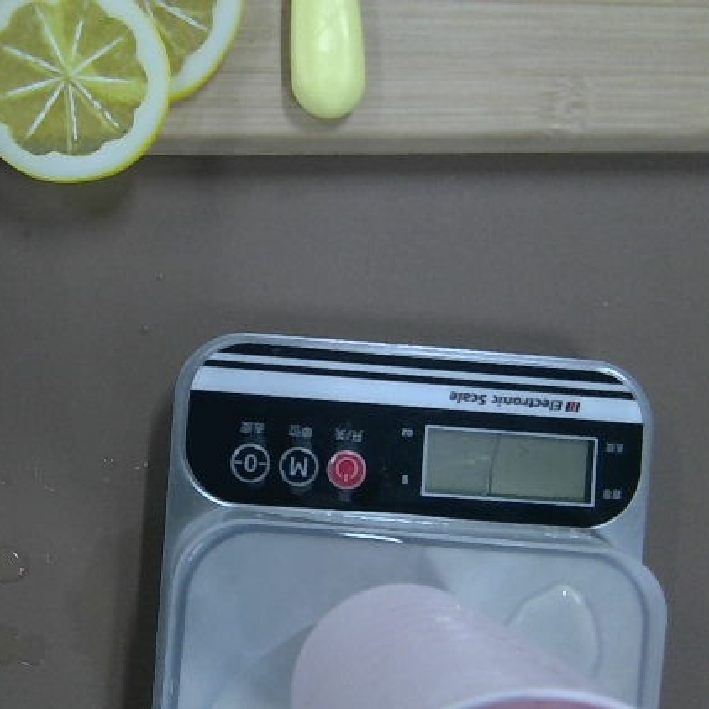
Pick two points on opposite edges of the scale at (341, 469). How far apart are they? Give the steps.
True size ~ 14.4 cm
Edges: (164, 567), (662, 602)
Size in the image = sqrt((662 - 164)**2 + (602 - 567)**2) = 499 px
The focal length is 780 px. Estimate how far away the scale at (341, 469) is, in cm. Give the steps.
Depth = focal length * true size / size in the image = 780 * 14.4 / 499 = 22.5 cm
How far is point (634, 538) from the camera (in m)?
0.241
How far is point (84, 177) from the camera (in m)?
0.227
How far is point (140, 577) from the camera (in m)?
0.252
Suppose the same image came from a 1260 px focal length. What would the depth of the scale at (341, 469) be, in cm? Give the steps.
Depth = focal length * true size / size in the image = 1260 * 14.4 / 499 = 36.4 cm
